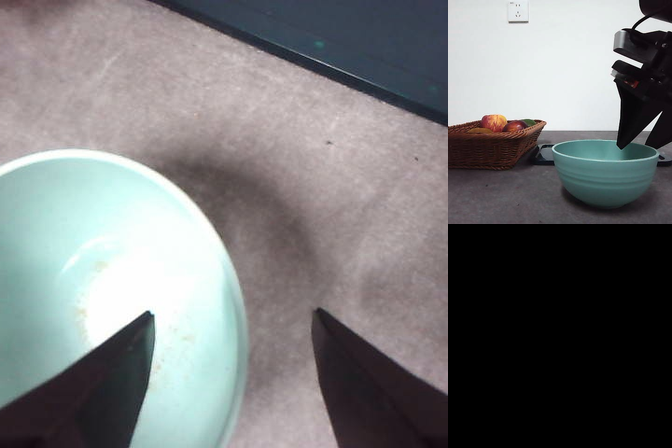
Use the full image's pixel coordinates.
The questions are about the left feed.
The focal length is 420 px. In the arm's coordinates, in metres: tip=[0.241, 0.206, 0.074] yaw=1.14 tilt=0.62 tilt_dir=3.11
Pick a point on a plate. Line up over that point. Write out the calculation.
Plate: at (140, 243)
Spot straight below the gripper: (235, 323)
Gap right in the image ≈ -0.050 m
Gap up in the image ≈ 0.030 m
Image right, in the arm's axes = (cos(yaw), sin(yaw)) = (cos(1.14), sin(1.14)) = (0.418, 0.909)
Image up, in the arm's axes = (-sin(yaw), cos(yaw)) = (-0.909, 0.418)
Move = gap right × image right + gap up × image up = -0.050 × (0.418, 0.909) + 0.030 × (-0.909, 0.418) = (-0.048, -0.033) m
Goal = tip + move = (0.241, 0.206) + (-0.048, -0.033) = (0.193, 0.173) m
Length of the move = √((-0.048)² + (-0.033)²) = 0.058 m
Lined up before the move (within 0.02 m)? 0.058 ≥ 0.02, so no
